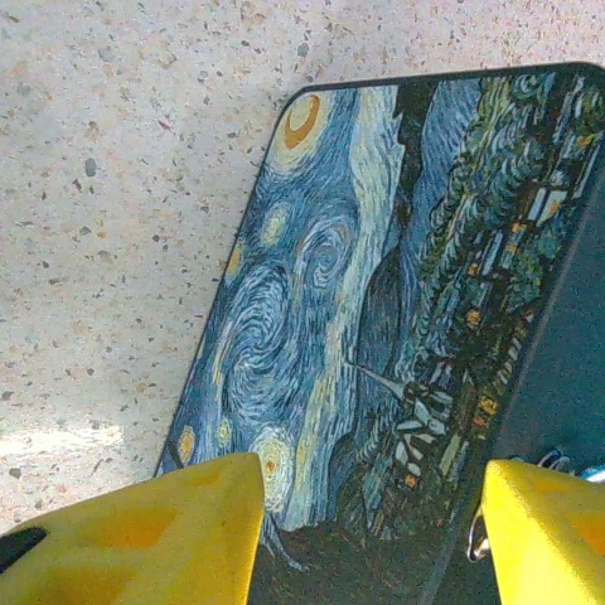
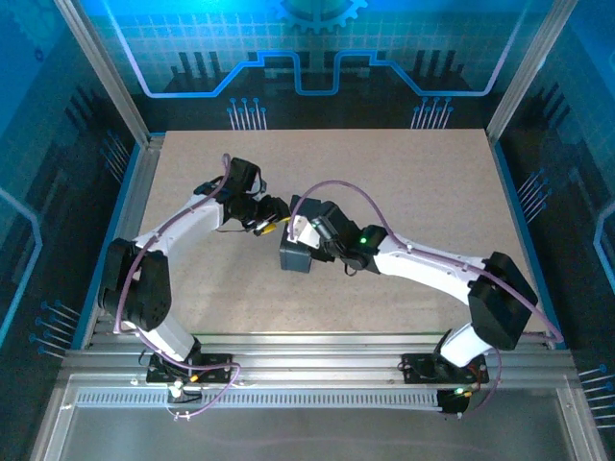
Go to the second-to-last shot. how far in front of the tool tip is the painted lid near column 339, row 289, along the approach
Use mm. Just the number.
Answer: 54
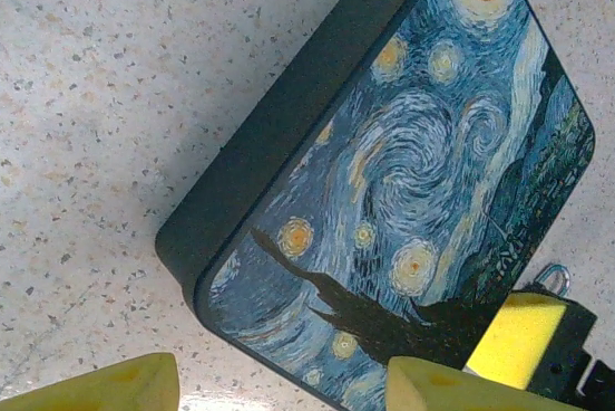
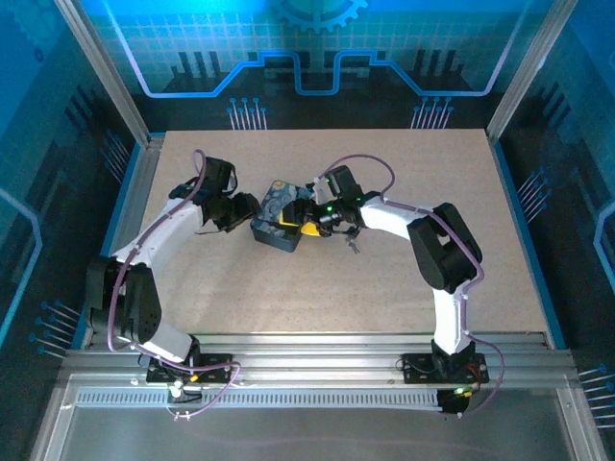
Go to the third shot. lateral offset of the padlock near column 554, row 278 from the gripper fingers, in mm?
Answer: 213 to the right
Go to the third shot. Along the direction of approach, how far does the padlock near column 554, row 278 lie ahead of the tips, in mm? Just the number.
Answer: 216
